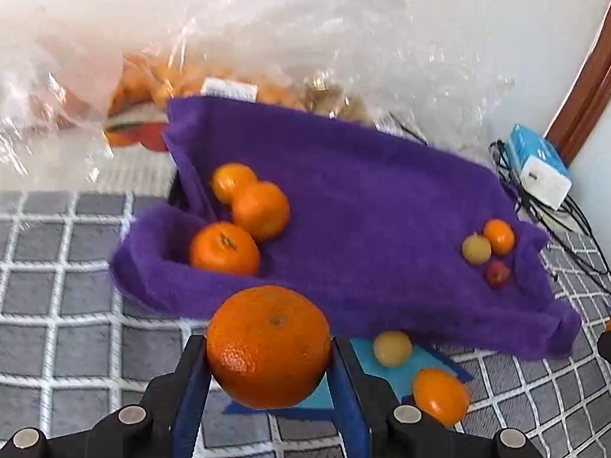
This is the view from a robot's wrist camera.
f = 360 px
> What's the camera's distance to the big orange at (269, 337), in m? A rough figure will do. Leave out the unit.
0.10
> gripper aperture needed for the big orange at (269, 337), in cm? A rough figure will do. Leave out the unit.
4
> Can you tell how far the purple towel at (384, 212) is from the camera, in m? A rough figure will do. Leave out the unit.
0.31
